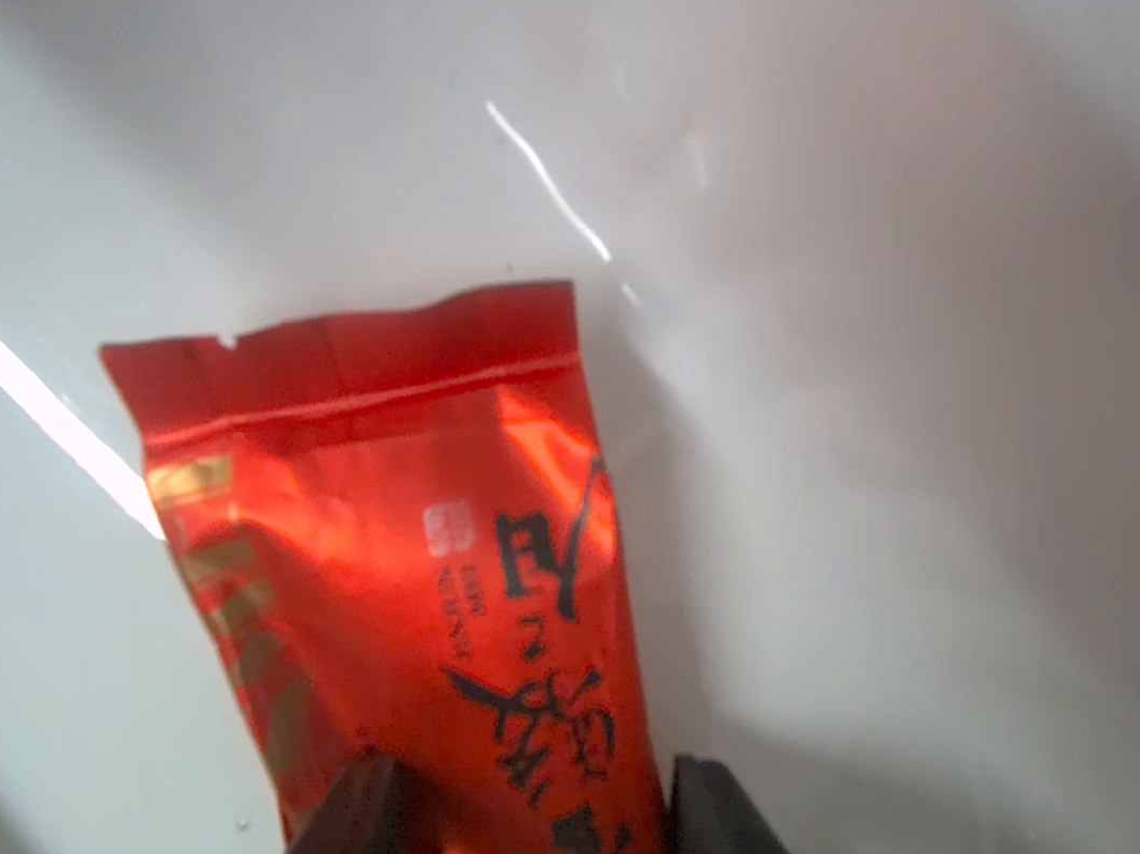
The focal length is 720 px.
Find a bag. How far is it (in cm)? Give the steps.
Position in the image: (373, 466)
Opposite edges: (247, 721), (636, 658)
Size in pixels = √((636 - 247)² + (721 - 658)²) = 394 px
Actual size ≈ 4.8 cm
Depth = focal length × actual size / size in pixels = 720 × 4.8 / 394 = 8.8 cm
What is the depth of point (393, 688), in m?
0.088
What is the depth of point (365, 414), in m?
0.092
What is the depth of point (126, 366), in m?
0.087
